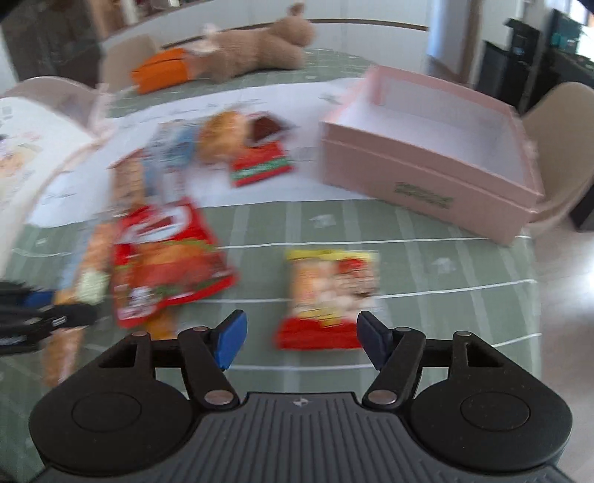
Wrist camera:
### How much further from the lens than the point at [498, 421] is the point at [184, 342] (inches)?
1.7 in

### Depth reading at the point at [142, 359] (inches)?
2.6 in

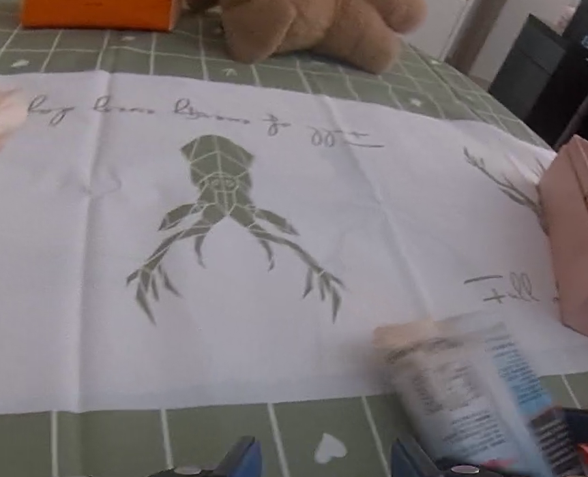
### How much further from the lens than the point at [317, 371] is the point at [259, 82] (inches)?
8.0 in

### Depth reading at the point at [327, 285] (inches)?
10.8 in

